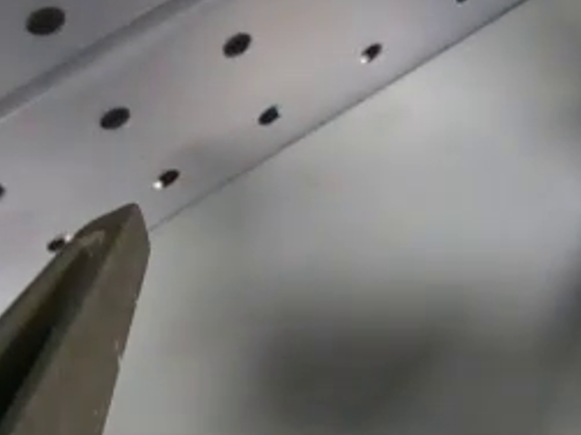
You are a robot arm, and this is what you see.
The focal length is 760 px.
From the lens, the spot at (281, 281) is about 17.1 centimeters away.
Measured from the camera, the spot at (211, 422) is 16.2 centimeters away.
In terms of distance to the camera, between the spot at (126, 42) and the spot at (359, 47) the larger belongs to the spot at (359, 47).
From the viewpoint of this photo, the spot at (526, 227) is 16.0 centimeters away.
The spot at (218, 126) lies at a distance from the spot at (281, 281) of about 3.6 centimeters.
